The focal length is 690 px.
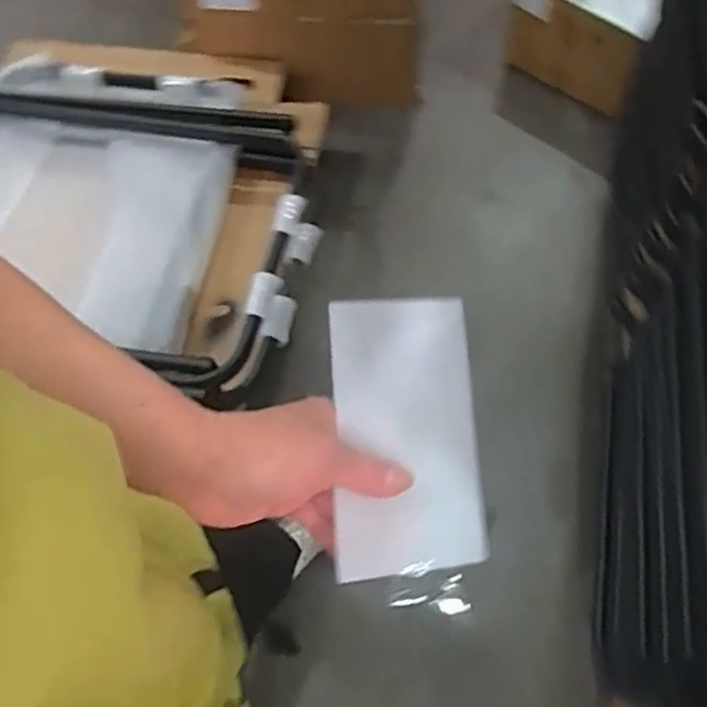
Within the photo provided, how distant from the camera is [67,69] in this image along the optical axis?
165.6 cm

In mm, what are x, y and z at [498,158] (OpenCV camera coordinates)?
(369, -498, 1682)

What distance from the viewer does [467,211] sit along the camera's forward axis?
164.1cm

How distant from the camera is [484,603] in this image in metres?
1.155

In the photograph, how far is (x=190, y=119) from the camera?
1.491 metres

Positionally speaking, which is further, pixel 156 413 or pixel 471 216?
pixel 471 216

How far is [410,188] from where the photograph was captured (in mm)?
1689

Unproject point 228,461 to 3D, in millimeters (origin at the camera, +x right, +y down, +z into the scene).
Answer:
(-56, 49, 344)

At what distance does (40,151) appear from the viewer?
1.587m

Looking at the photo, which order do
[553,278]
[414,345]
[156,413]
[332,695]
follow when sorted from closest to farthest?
[156,413] < [414,345] < [332,695] < [553,278]

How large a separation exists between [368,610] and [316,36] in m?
1.254

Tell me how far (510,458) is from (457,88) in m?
1.002

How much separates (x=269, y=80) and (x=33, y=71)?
54.0 cm

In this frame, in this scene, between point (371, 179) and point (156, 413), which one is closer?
point (156, 413)

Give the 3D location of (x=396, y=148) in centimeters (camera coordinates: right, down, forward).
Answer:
(11.2, -52.9, 173.1)

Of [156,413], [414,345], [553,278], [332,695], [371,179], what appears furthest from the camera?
[371,179]

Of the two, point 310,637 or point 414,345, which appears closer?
point 414,345

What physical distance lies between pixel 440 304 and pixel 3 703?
10.21 inches

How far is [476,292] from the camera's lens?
4.973ft

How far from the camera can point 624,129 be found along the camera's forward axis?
60.94 inches

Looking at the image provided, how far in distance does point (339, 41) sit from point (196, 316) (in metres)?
0.773

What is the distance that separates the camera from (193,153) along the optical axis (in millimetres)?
1501

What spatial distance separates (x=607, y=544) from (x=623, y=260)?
60.9 cm
